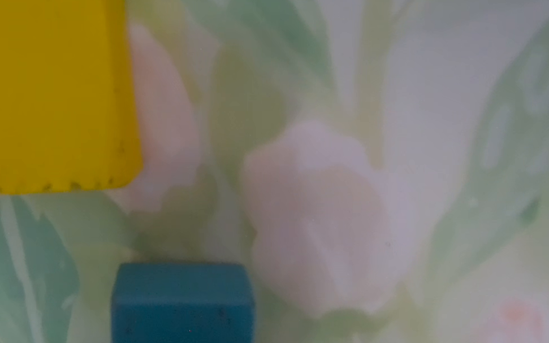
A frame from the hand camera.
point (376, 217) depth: 9.1 cm.
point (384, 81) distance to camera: 8.3 cm.
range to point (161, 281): 7.8 cm.
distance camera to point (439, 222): 9.4 cm.
